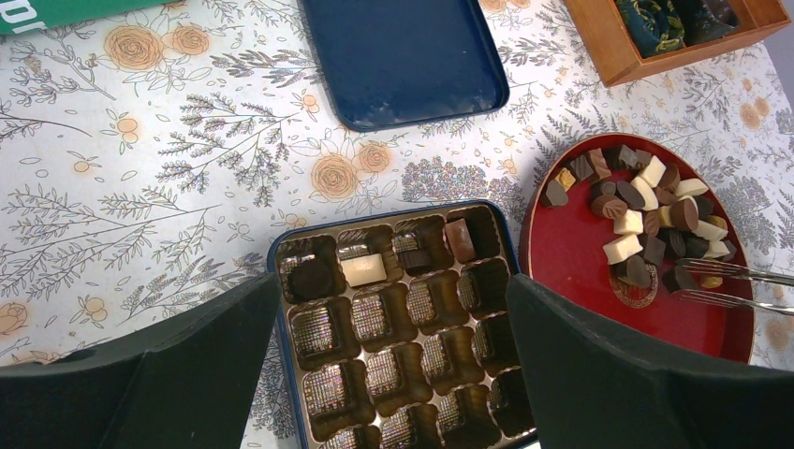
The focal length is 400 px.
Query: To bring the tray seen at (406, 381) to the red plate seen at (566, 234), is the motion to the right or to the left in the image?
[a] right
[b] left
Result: a
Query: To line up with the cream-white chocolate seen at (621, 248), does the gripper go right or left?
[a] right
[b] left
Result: a
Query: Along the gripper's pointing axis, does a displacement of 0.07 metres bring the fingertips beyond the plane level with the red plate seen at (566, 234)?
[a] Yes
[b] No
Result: b
